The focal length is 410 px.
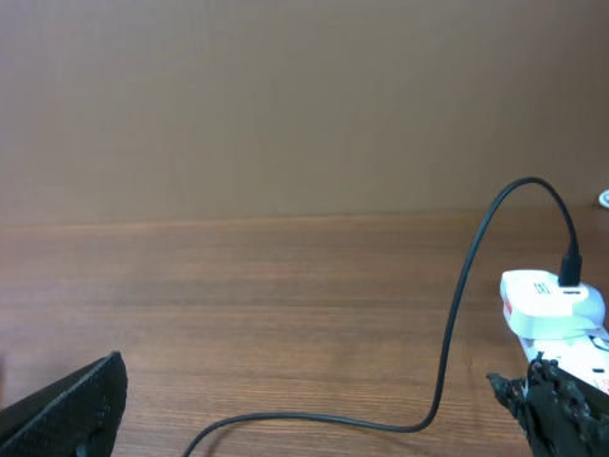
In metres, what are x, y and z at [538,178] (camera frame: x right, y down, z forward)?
(0.336, -0.072, 0.571)

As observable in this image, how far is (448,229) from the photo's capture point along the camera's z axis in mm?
551

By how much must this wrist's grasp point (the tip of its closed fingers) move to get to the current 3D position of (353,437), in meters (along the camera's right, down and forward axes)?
(0.030, 0.112, 0.191)

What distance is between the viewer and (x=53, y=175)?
687 millimetres

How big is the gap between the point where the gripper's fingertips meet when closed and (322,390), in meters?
0.252

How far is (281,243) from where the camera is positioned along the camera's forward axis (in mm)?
570

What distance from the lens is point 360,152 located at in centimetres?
59.4

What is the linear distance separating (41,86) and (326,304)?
53.8 centimetres

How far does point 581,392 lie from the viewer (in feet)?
0.238

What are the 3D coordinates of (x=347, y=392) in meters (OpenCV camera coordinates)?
(0.034, 0.129, 0.322)

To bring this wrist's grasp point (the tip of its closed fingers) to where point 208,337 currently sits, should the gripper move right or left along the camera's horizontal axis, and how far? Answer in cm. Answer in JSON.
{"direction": "left", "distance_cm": 9.7}

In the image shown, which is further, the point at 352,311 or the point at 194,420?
the point at 352,311

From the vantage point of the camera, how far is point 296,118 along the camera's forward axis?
1.924ft

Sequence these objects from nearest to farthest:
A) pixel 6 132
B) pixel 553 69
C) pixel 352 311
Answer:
pixel 352 311 → pixel 553 69 → pixel 6 132

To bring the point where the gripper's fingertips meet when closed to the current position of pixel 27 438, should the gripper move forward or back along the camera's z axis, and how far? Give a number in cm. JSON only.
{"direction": "back", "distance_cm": 2.8}

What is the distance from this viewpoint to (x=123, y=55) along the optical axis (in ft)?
1.912

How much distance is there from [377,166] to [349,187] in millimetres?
52

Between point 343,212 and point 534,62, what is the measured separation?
328 millimetres

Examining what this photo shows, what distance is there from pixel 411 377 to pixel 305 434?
0.316 feet

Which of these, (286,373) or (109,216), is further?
(109,216)

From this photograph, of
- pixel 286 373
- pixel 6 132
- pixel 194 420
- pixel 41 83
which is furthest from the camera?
pixel 6 132

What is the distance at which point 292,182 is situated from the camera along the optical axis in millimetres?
630

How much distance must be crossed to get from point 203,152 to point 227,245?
0.154 m

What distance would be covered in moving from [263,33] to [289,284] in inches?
13.00

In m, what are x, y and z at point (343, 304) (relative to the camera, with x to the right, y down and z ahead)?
(0.041, 0.079, 0.428)

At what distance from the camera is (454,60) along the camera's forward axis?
1.711 feet
